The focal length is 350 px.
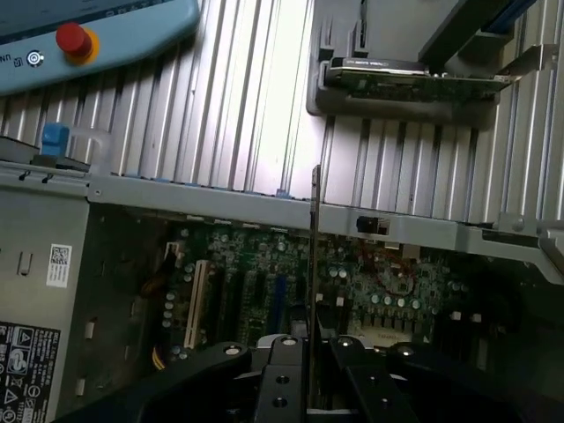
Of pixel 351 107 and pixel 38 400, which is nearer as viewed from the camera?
pixel 38 400

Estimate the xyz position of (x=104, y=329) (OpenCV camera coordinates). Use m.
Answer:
(-0.130, 0.083, 0.252)

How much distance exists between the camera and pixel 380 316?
35.1 centimetres

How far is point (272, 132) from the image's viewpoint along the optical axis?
0.375 meters

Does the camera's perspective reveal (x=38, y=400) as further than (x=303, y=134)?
No

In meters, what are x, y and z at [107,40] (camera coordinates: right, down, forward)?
(-0.175, -0.176, 0.346)

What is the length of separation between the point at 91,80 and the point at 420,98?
13.86 inches

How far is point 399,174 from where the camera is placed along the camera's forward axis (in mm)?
373

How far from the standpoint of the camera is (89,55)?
346 mm

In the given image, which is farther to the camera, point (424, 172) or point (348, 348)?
point (424, 172)

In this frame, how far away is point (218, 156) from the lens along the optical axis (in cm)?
37.2

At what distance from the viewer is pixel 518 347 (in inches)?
11.80

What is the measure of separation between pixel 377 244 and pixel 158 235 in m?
0.219

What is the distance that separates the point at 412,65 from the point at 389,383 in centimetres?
29.6

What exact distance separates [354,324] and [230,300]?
0.128m

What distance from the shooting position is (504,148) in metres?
0.373

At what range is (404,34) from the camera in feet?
1.230

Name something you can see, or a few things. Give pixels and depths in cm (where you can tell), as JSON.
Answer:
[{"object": "motherboard", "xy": [264, 263], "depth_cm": 35.7}, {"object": "ram", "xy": [316, 246]}]
